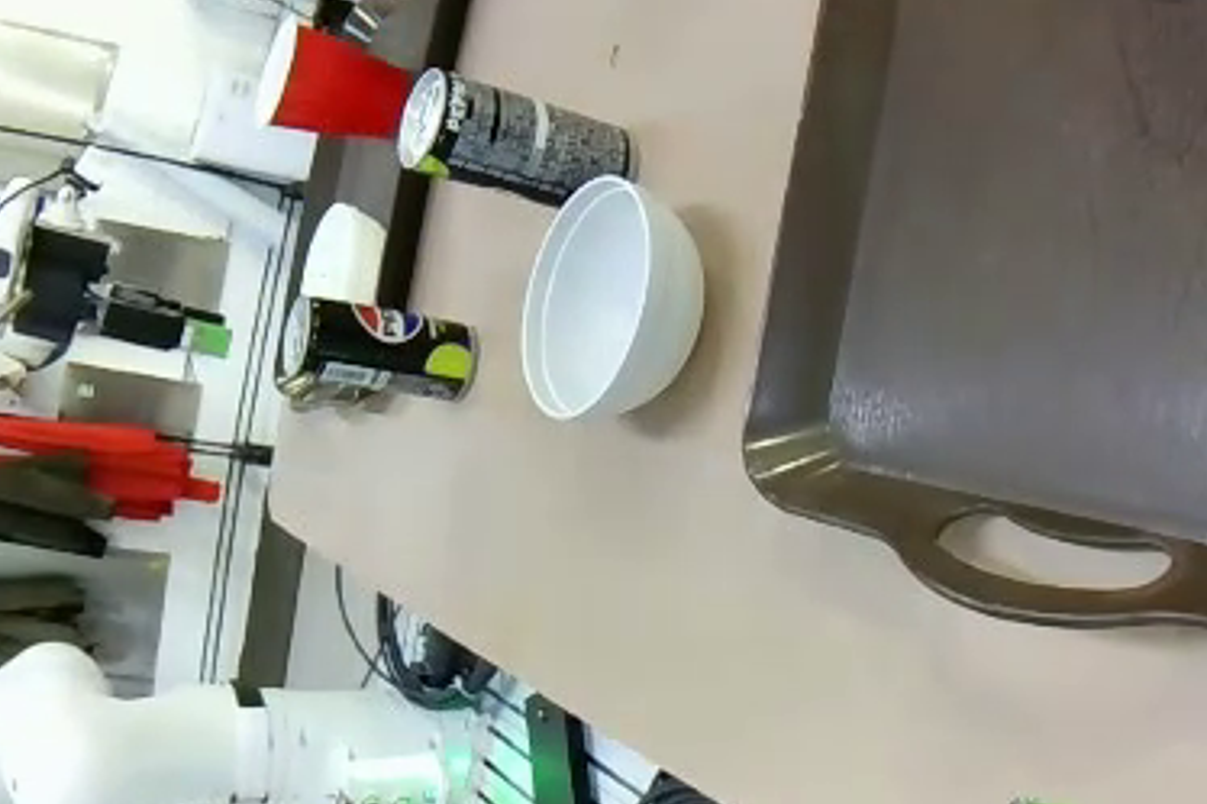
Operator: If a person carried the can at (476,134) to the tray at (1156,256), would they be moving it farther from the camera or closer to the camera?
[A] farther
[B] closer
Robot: [B]
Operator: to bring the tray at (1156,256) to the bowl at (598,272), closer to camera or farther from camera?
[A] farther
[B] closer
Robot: [A]
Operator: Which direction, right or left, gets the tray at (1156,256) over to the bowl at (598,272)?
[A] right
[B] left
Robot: [B]
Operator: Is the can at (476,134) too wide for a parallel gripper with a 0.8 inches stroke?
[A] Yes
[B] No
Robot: [A]
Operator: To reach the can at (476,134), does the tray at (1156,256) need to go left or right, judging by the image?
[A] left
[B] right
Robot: [A]
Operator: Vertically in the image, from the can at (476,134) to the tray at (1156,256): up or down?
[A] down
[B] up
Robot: [A]
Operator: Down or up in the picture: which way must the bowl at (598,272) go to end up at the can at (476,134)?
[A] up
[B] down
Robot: [A]
